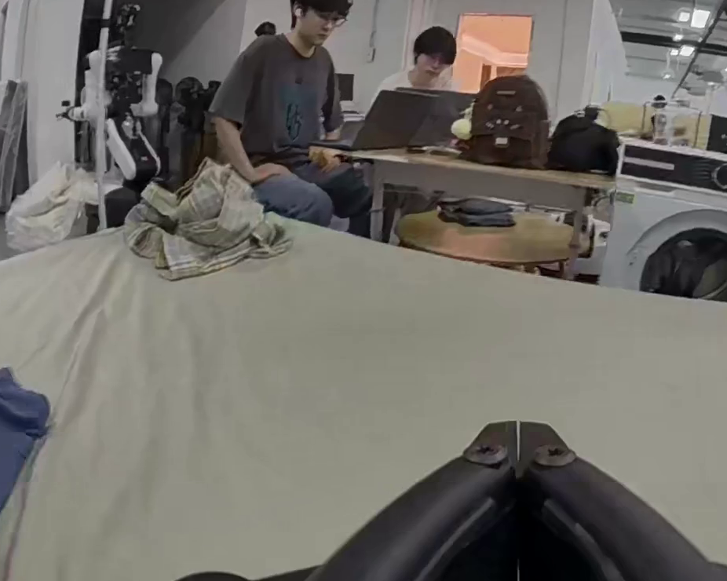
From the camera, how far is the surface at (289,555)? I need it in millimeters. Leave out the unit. 296
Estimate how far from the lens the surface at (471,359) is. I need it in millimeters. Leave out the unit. 544
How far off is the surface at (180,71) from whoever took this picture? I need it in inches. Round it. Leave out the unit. 194
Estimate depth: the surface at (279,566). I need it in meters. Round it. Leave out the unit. 0.29
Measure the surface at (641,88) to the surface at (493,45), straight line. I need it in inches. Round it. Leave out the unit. 114
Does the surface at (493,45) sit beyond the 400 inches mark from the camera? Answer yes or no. No.
